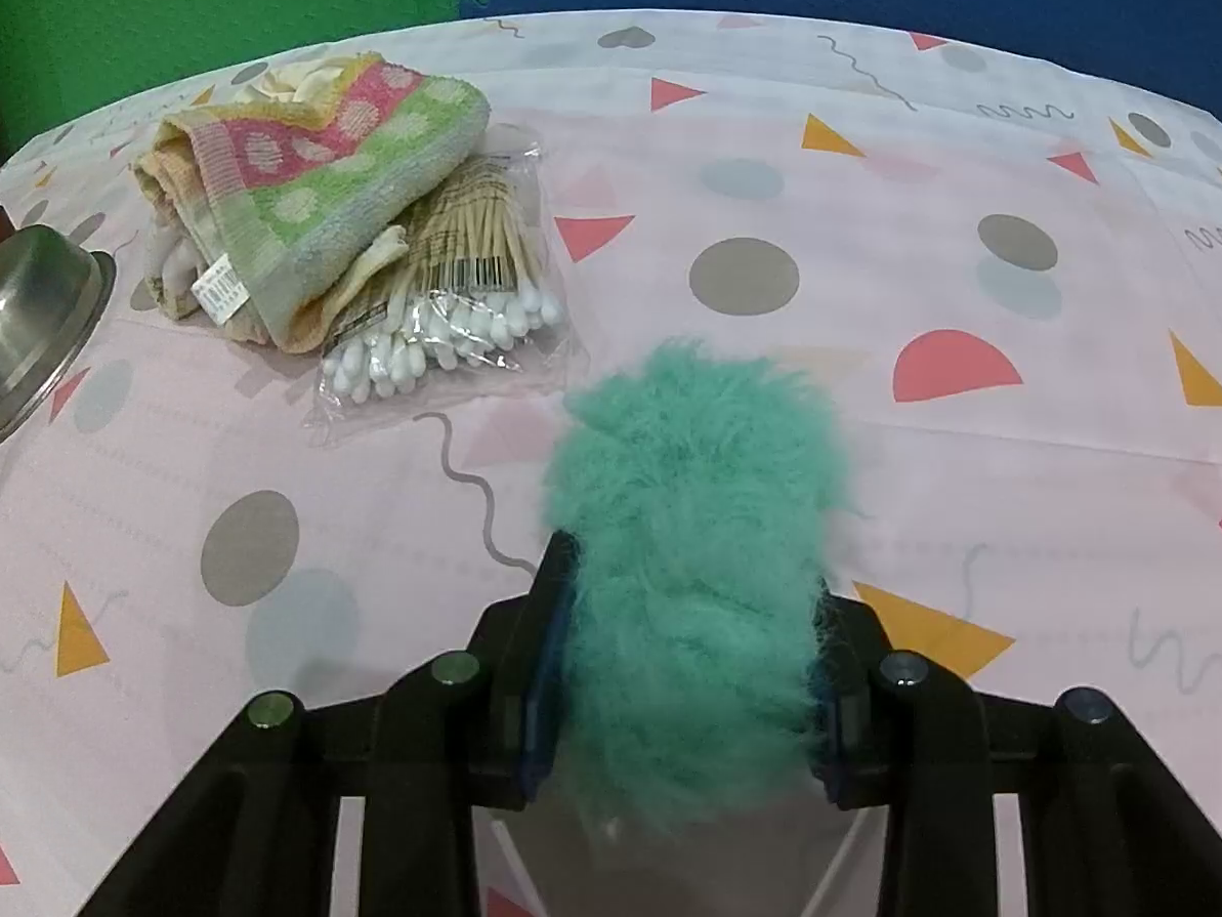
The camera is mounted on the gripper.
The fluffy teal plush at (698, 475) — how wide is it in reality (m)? The fluffy teal plush at (698, 475) measures 0.04 metres across.
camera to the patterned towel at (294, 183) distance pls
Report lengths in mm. The camera is separated from the patterned towel at (294, 183) by 144 millimetres.
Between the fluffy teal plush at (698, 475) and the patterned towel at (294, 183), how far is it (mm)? A straight line from the patterned towel at (294, 183) to the fluffy teal plush at (698, 475) would be 134 millimetres long.
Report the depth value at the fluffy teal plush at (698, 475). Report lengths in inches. The z-distance from the camera to the fluffy teal plush at (698, 475) is 4 inches.
